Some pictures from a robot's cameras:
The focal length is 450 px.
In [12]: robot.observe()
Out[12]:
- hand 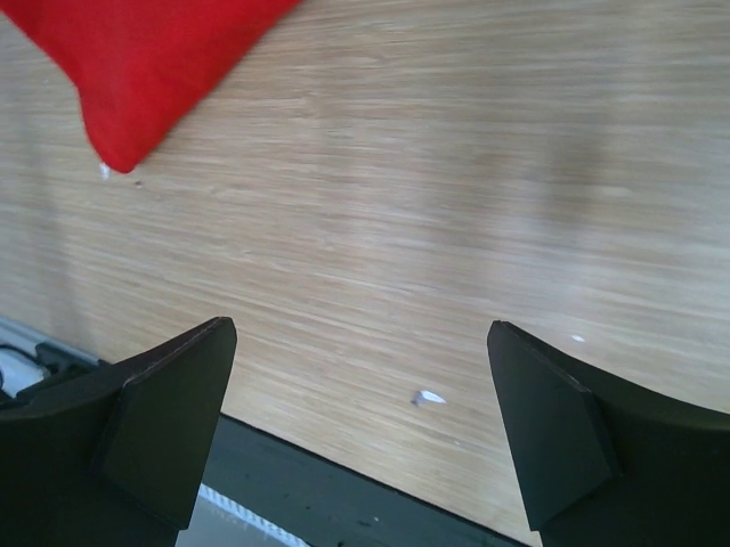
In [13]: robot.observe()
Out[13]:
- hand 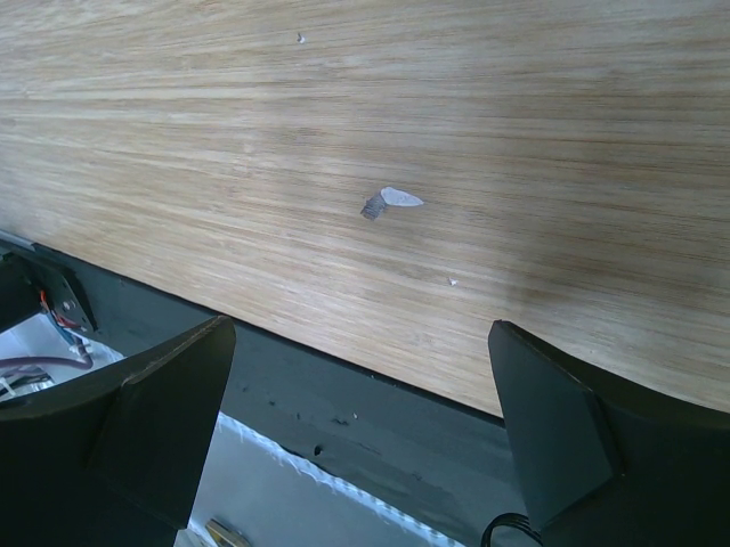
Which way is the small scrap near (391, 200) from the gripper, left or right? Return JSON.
{"value": "right"}

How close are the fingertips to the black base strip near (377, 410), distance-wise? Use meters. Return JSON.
{"value_m": 0.098}

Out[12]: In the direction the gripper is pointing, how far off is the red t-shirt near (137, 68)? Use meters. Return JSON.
{"value_m": 0.217}

